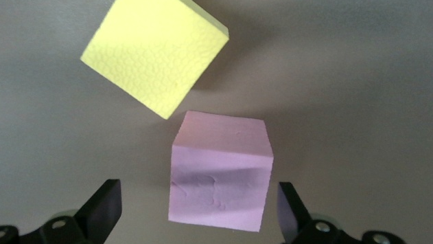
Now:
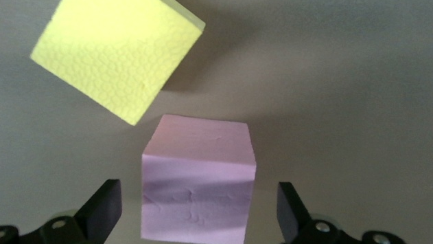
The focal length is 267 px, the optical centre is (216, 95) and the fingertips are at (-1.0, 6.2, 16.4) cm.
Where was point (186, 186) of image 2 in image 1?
[210, 174]
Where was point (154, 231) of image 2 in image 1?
[179, 214]
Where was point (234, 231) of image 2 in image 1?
[252, 217]
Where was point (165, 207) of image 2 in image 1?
[190, 193]
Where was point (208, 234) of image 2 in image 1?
[228, 218]
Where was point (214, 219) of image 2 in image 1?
[234, 205]
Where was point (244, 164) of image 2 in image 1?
[262, 156]
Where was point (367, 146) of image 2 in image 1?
[376, 143]
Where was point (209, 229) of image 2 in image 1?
[229, 214]
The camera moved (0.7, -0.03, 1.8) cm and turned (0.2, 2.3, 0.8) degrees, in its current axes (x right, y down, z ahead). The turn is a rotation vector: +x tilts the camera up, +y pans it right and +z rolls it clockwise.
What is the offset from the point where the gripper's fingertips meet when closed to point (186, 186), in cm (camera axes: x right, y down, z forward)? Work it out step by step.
Same point in image 1: (210, 174)
Lens distortion: small
With the camera's turn undone = (210, 174) rotated by (-0.2, -2.3, -0.8) degrees = (200, 175)
Shift in x = 200 - 186 = 14 px
Pixels from centre = 200 - 216 = -16 px
Depth = (focal length × move right - pixels from centre × move ahead) / shift = (267 × 0.7 - (-16) × 1.8) / 14 = (186.9 - (-28.8)) / 14 = 215.7 / 14 = 15.4 cm
Right of the camera = (x - centre x) × depth / focal length = (186 - 216) × 15.4 / 267 = -1.7 cm
Down from the camera = (y - centre y) × depth / focal length = (186 - 95) × 15.4 / 267 = 5.2 cm
From the fingertips = (right, down, depth) - fingertips = (-1.7, 5.2, 15.4) - (-1.0, 6.2, 16.4) = (-0.7, -1.0, -1.0) cm
Between the fingers? maybe
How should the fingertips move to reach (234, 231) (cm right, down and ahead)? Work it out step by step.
Same point in image 1: (252, 217)
Lens distortion: small
With the camera's turn undone = (252, 217) rotated by (-0.2, -2.3, -0.8) degrees = (243, 217)
Shift in y = 217 - 231 = -14 px
Pixels from centre = 217 - 95 = 122 px
Depth = (focal length × move down - pixels from centre × move ahead) / shift = (267 × (-0.03) - 122 × 1.8) / (-14) = (-8.01 - 219.6) / (-14) = -227.61 / (-14) = 16.3 cm
Right of the camera = (x - centre x) × depth / focal length = (234 - 216) × 16.3 / 267 = 1.1 cm
Down from the camera = (y - centre y) × depth / focal length = (231 - 95) × 16.3 / 267 = 8.3 cm
From the fingertips = (right, down, depth) - fingertips = (1.1, 8.3, 16.3) - (-1.0, 6.2, 16.4) = (2.1, 2.1, -0.1) cm
Between the fingers? no
